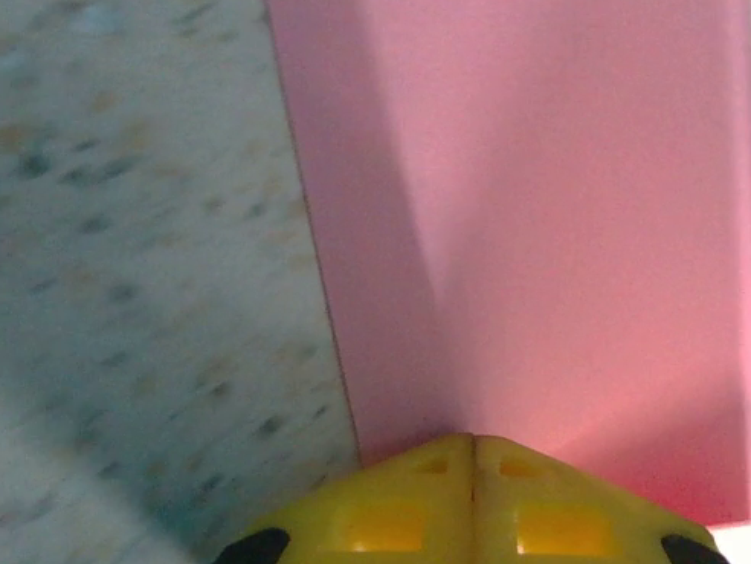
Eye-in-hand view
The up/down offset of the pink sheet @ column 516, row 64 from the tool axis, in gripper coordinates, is 0.057 m up.
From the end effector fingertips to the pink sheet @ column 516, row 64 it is 0.064 m.
